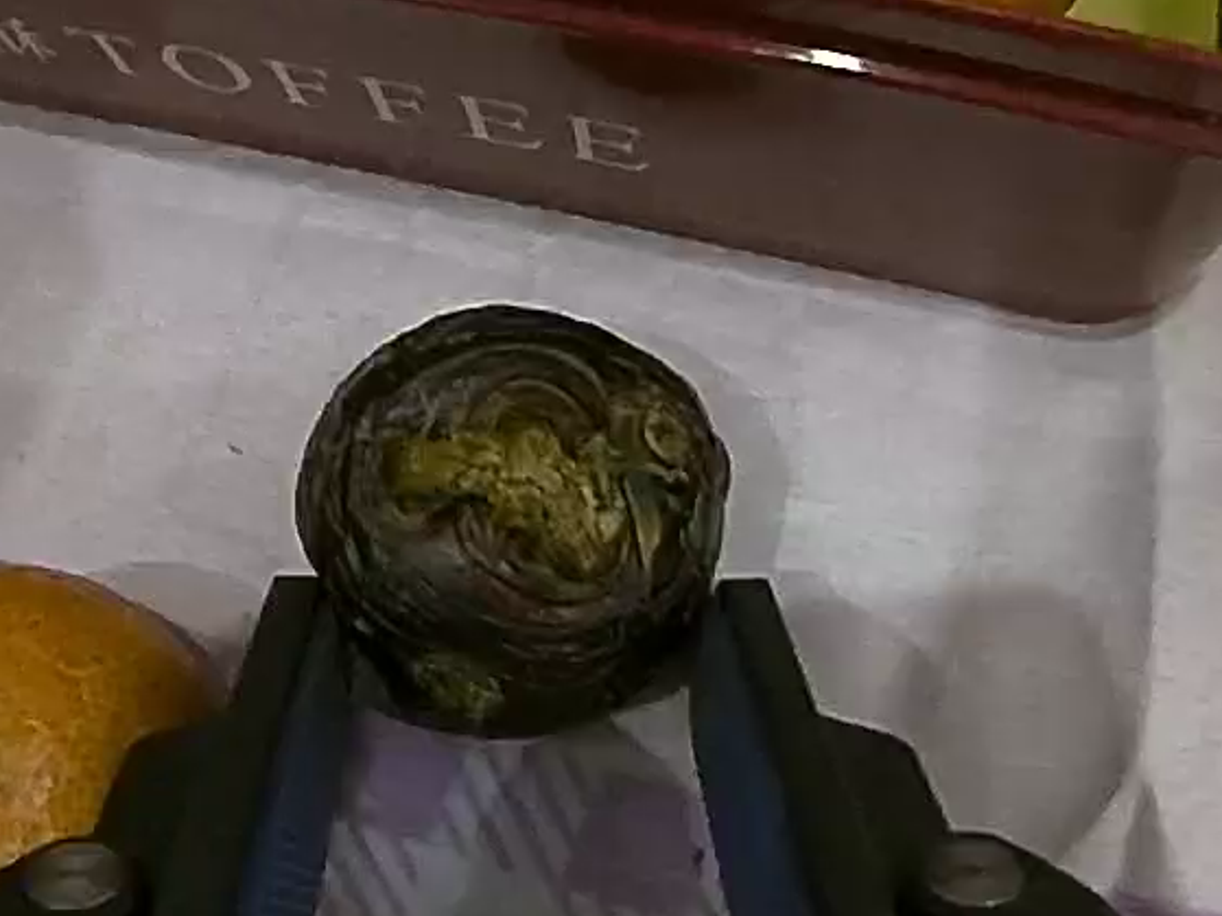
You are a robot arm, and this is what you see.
- How broad is the dark wrinkled fruit at (517, 486)?
- 3.7 centimetres
- At what distance from the camera does the dark wrinkled fruit at (517, 486) appear?
- 11.0 centimetres
